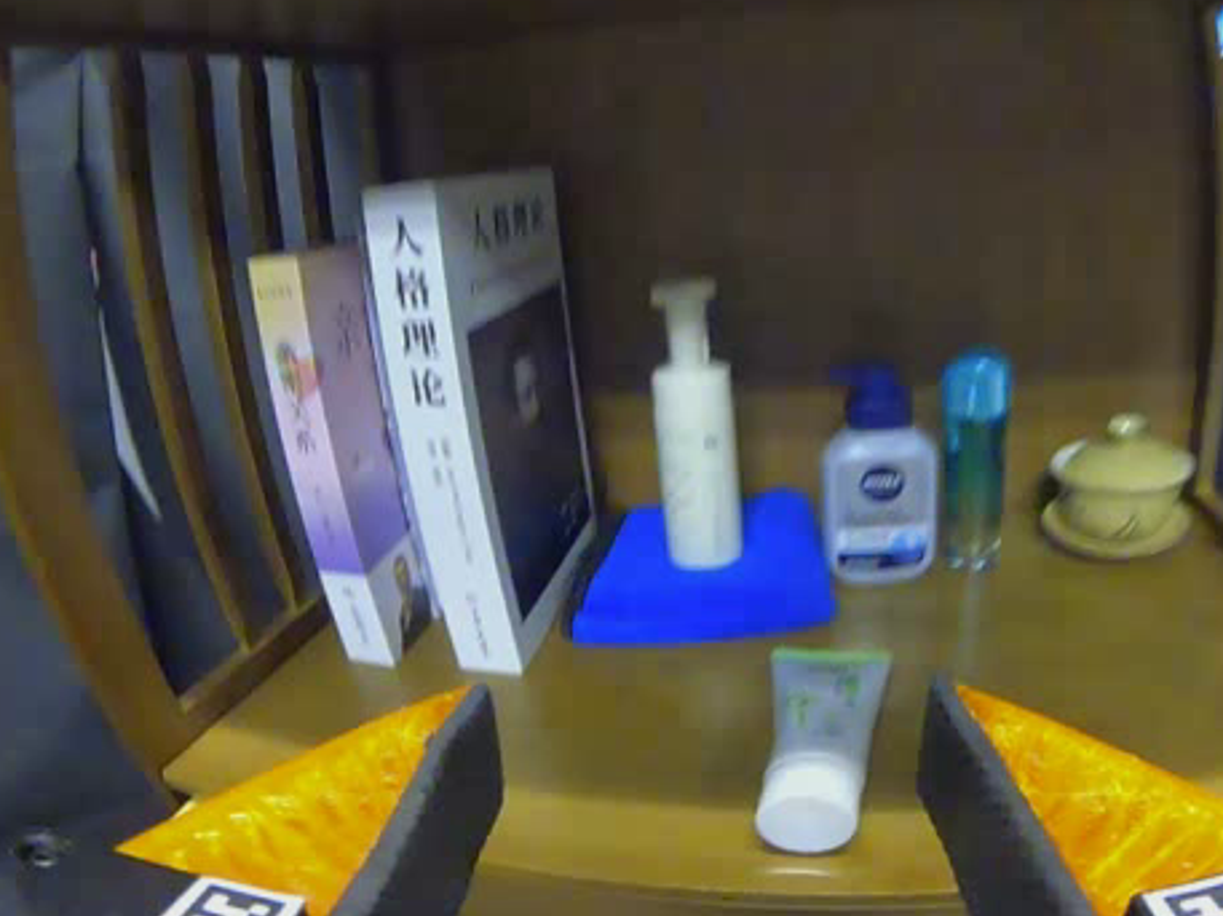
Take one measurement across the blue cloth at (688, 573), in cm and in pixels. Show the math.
Physical size ≈ 12.9 cm
Endpoints: (586, 587), (819, 556)
Size in the image = sqrt((819 - 586)^2 + (587 - 556)^2) = 235 px
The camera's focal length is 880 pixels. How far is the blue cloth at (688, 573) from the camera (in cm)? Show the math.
Distance = focal length * physical size / size in the image = 880 * 12.9 / 235 = 48.3 cm
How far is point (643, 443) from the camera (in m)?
0.534
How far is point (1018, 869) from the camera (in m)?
0.089
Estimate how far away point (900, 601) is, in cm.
44.4
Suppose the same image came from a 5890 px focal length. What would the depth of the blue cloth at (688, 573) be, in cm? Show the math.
Distance = focal length * physical size / size in the image = 5890 * 12.9 / 235 = 323.3 cm
